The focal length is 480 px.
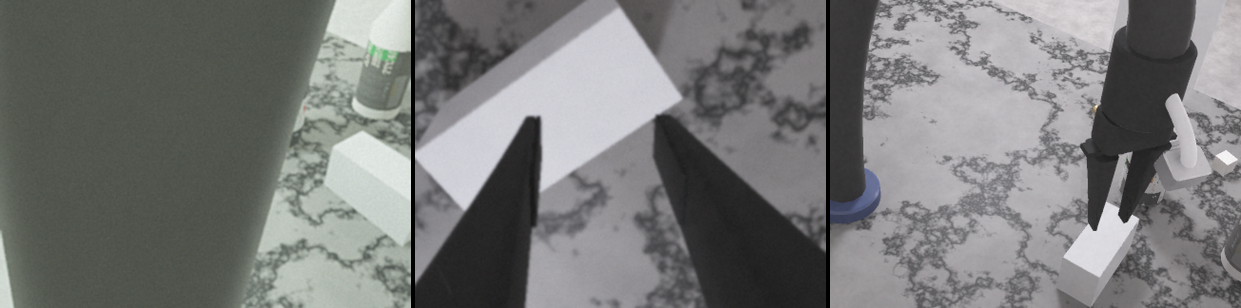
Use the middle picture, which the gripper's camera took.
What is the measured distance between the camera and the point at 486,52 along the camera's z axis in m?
0.247

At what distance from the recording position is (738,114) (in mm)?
282

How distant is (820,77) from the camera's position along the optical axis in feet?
0.909

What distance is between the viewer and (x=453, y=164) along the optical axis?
207mm

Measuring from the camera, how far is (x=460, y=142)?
20.3 centimetres
